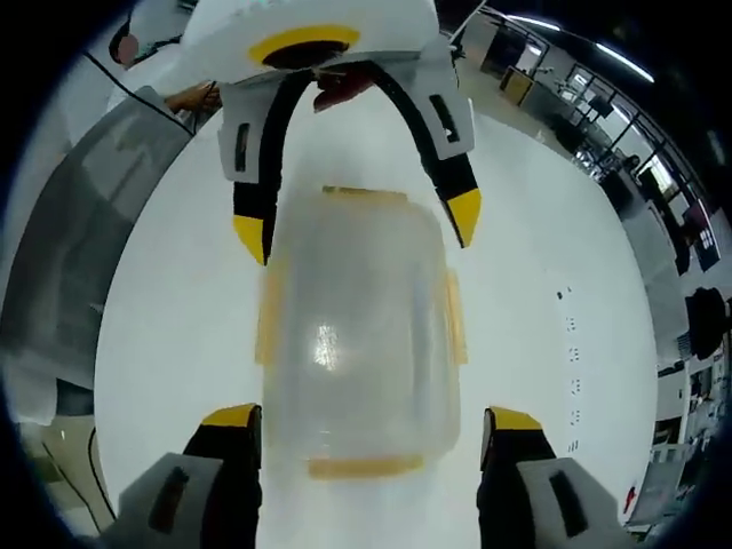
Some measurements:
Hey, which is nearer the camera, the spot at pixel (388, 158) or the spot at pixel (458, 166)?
The spot at pixel (458, 166).
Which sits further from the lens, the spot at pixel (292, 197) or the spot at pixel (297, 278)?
The spot at pixel (292, 197).
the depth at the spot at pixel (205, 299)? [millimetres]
Approximately 186 mm.
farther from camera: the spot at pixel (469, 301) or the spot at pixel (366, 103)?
The spot at pixel (366, 103).
